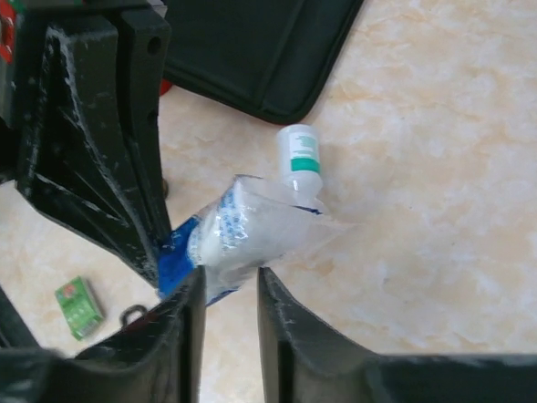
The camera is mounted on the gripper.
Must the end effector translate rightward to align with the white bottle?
yes
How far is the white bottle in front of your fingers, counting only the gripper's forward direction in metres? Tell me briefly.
About 0.244 m along the axis.
